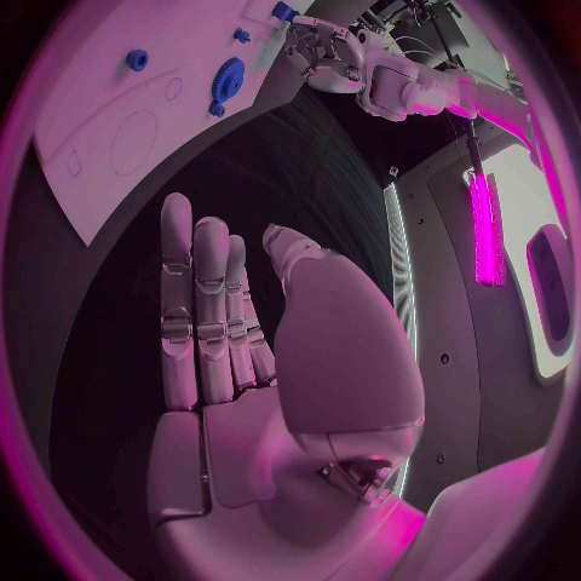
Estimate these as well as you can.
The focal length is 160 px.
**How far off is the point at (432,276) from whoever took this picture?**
1.20 m

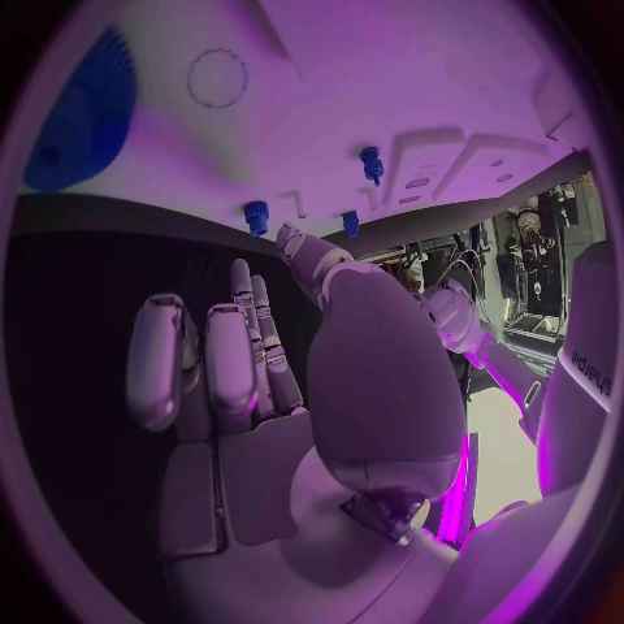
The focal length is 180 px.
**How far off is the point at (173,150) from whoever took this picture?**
0.06 m

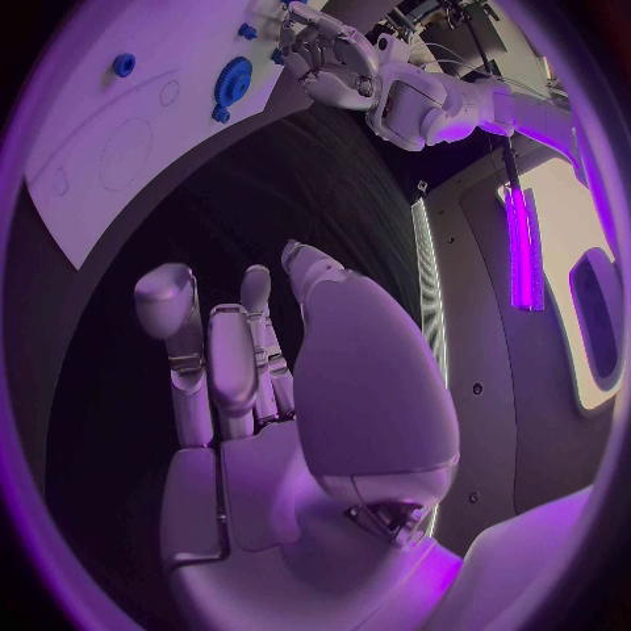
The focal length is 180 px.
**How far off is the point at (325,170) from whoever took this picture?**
1.02 m

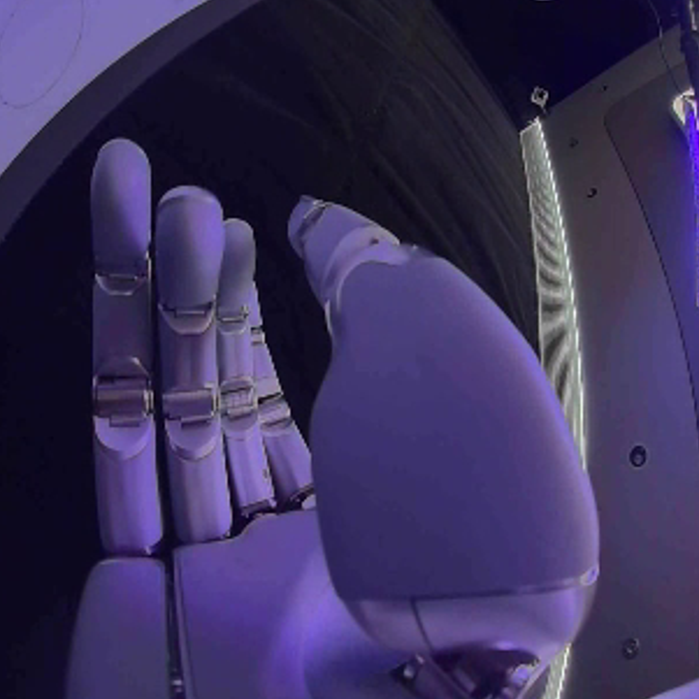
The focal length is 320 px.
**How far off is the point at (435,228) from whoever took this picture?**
1.04 m

